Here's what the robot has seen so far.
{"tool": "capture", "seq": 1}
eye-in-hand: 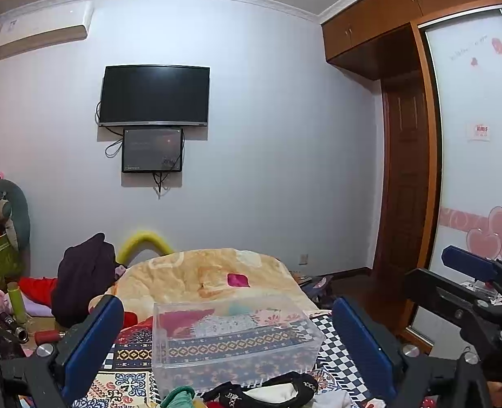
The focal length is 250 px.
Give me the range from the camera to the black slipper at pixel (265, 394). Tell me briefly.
Roughly 0.23 metres from the viewpoint.
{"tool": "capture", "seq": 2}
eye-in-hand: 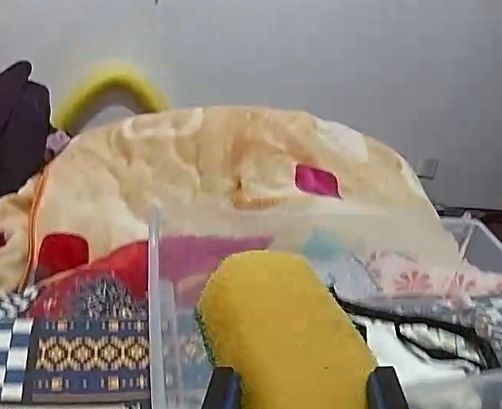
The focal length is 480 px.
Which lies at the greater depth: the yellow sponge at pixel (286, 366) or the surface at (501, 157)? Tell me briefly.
The surface at (501, 157) is further away.
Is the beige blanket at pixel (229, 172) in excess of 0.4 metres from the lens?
Yep.
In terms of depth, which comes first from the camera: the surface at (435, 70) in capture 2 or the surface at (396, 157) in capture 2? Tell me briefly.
The surface at (396, 157) in capture 2, it seems.
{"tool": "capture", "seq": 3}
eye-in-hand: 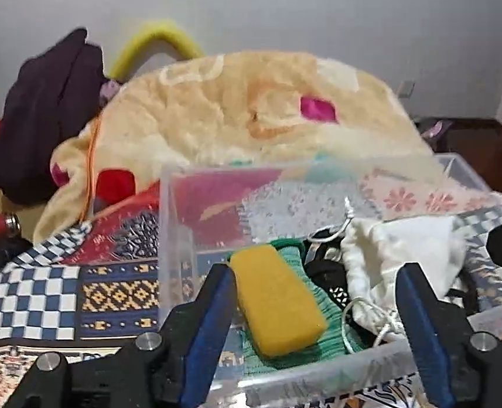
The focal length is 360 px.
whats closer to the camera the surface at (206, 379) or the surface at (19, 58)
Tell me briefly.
It's the surface at (206, 379).
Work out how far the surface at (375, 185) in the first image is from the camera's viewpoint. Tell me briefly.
It's about 2.36 metres away.
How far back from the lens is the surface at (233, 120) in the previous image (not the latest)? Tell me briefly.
The depth is 0.88 metres.
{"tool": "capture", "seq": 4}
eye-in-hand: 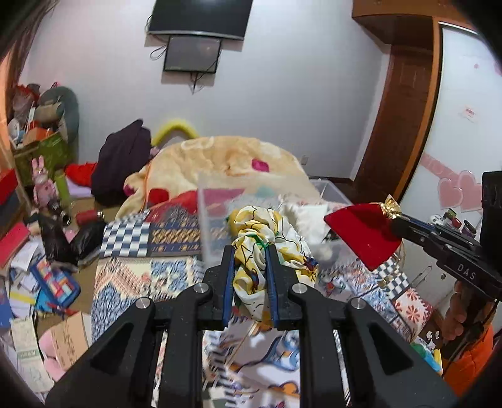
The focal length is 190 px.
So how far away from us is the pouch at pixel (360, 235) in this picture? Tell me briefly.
Its depth is about 0.16 metres.
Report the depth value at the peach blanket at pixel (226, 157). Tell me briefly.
Its depth is about 0.80 metres.
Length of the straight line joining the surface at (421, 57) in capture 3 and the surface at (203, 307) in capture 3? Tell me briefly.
1.97 metres or so.
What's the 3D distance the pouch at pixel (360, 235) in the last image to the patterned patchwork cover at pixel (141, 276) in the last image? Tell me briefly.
I get 0.27 metres.
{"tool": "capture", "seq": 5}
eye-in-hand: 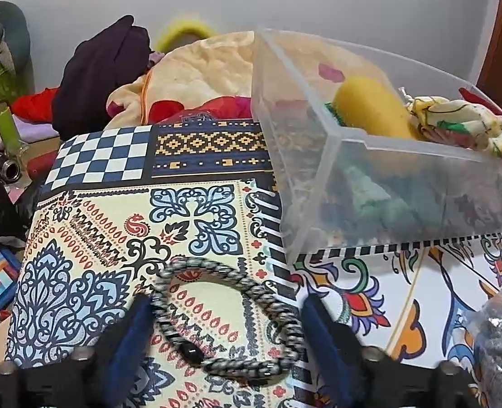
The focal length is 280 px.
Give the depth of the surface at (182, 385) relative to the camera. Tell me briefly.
About 0.09 metres.
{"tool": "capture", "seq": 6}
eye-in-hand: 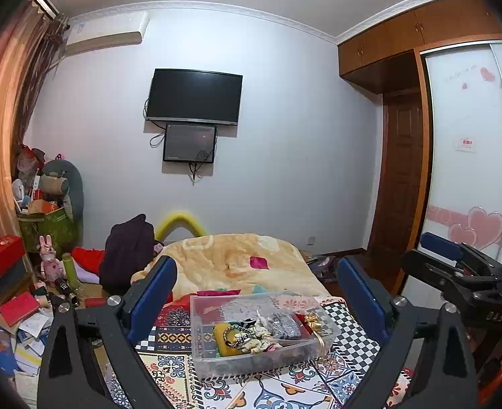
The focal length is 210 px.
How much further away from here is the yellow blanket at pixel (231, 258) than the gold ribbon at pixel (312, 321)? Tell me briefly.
That's about 0.58 metres.
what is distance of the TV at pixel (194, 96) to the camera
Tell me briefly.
Somewhere near 1.38 metres.
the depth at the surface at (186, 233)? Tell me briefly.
Close to 1.65 metres.
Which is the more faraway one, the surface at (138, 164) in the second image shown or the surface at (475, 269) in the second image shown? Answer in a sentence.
My answer is the surface at (138, 164) in the second image shown.
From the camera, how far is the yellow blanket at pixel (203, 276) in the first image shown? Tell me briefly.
0.92 metres or so.
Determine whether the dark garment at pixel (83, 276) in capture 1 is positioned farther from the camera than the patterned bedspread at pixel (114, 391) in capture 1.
Yep.
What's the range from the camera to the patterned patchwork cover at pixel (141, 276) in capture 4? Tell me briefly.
Depth: 0.21 metres.
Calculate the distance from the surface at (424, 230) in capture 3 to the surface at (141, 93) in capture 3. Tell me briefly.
0.69 metres
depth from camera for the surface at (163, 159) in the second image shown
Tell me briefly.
0.81 metres or so.
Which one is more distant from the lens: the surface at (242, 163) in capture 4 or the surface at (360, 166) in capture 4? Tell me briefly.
the surface at (360, 166) in capture 4
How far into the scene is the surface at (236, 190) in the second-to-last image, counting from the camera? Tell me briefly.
Roughly 0.17 metres from the viewpoint.
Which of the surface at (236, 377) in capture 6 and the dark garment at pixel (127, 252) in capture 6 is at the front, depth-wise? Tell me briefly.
Pretty sure it's the surface at (236, 377) in capture 6.
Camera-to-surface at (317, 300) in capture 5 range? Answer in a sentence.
The camera is 0.11 metres from the surface at (317, 300) in capture 5.
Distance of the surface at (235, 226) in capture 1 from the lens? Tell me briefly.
Estimated at 1.85 metres.
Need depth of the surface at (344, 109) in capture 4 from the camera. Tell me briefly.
1.75 metres, roughly.
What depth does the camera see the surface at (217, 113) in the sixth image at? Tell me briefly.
That's 1.47 metres.
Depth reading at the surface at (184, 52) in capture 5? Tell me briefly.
0.67 metres from the camera.
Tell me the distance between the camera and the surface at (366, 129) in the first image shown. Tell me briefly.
About 2.25 metres.
